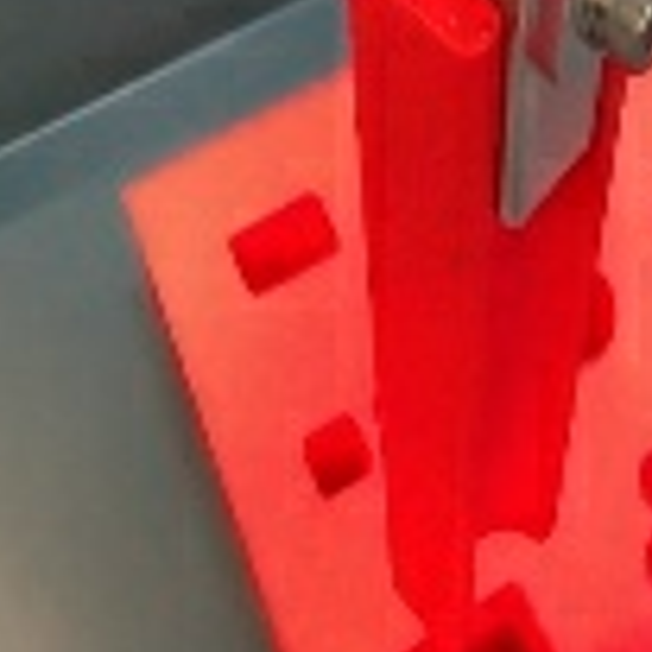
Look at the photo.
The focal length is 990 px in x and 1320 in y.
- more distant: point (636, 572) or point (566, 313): point (636, 572)
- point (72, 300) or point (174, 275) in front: point (174, 275)
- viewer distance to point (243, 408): 32.4 centimeters
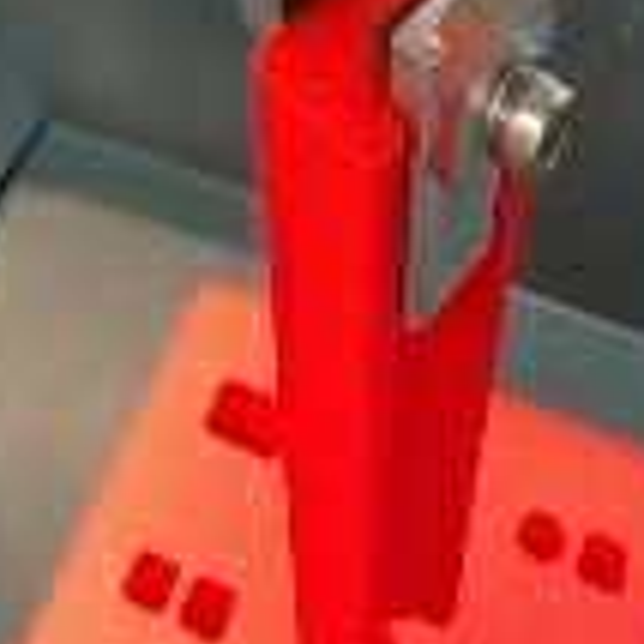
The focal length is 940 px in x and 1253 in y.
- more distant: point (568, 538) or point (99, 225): point (99, 225)
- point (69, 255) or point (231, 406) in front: point (231, 406)
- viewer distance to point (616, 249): 47.5 centimeters
